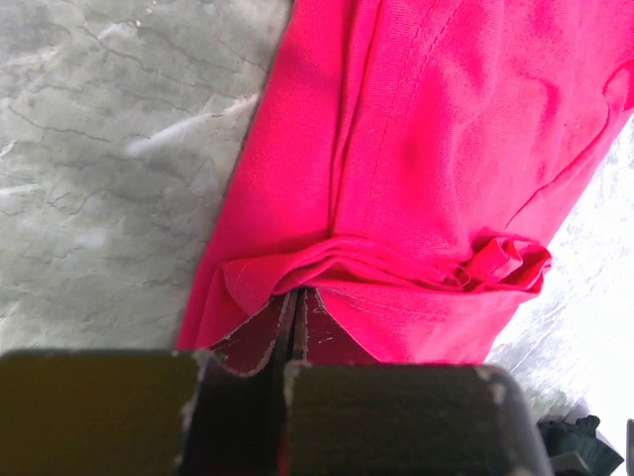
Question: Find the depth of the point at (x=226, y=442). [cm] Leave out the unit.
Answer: 4.6

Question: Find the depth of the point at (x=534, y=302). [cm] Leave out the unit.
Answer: 31.7

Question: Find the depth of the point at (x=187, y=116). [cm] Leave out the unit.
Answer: 10.7

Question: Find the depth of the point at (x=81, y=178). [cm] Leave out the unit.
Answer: 9.9

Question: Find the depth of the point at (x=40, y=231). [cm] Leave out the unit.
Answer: 9.9

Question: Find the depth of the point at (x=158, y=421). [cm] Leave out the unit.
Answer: 3.0

